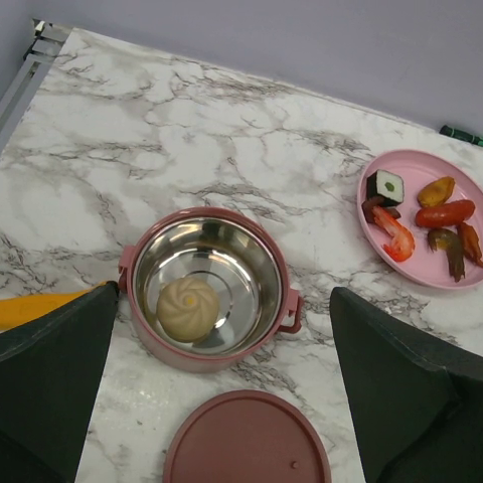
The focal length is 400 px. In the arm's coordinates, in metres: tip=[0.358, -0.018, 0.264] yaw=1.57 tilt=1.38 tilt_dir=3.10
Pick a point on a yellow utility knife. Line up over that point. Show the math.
Yellow utility knife: pixel (5, 314)
Going straight down, the gripper lands at: (175, 392)
Error right in the picture ≈ -0.156 m
Error up in the picture ≈ 0.058 m
Picture right, in the arm's axes = (cos(yaw), sin(yaw)) = (cos(1.57), sin(1.57)) = (0.001, 1.000)
Picture up, in the arm's axes = (-sin(yaw), cos(yaw)) = (-1.000, 0.001)
Move = error right × picture right + error up × picture up = -0.156 × (0.001, 1.000) + 0.058 × (-1.000, 0.001) = (-0.058, -0.156) m
New position = tip + move = (0.358, -0.018) + (-0.058, -0.156) = (0.300, -0.174) m
Length of the move = √((-0.058)² + (-0.156)²) = 0.166 m
Lined up before the move (within 0.02 m)? 0.166 ≥ 0.02, so no
